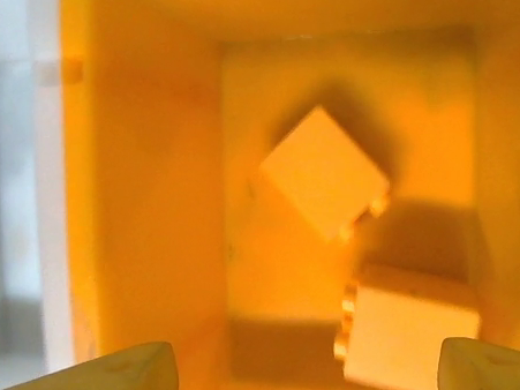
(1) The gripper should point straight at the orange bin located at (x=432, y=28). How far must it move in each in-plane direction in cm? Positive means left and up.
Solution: (-4.7, 5.6)
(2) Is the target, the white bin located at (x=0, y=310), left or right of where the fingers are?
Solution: left
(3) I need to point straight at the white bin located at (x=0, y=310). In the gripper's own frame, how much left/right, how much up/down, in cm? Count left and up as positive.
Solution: (15.3, -7.9)
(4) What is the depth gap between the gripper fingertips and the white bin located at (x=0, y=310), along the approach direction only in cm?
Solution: 10.9
